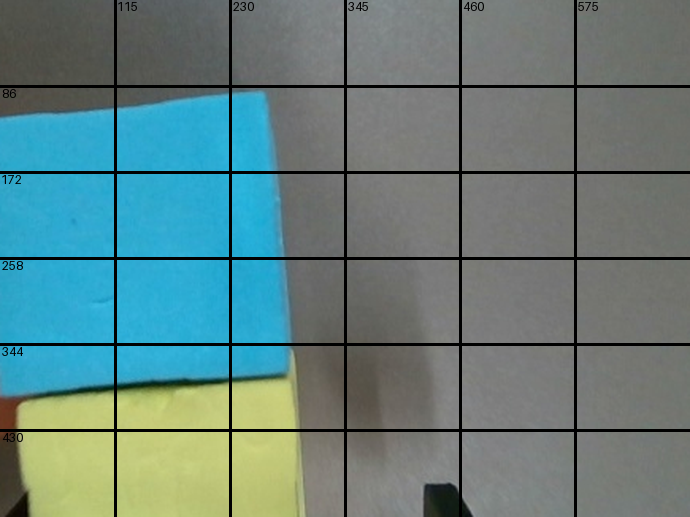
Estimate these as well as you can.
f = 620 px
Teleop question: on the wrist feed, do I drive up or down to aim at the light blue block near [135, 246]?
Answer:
up
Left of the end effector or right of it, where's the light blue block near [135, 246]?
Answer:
left
